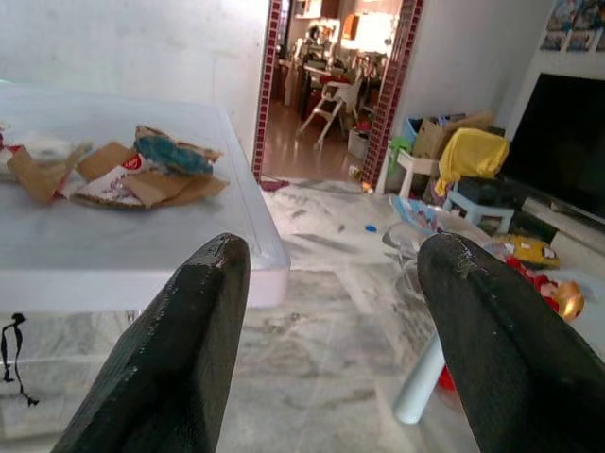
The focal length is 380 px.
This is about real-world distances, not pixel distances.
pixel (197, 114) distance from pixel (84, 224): 581 millimeters.
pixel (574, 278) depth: 994 millimeters.
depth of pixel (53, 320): 1194 millimeters.
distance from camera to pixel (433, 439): 1023 millimeters.
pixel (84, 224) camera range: 369 millimeters.
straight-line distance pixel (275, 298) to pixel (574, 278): 970 millimeters.
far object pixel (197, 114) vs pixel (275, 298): Pixel (197, 114).
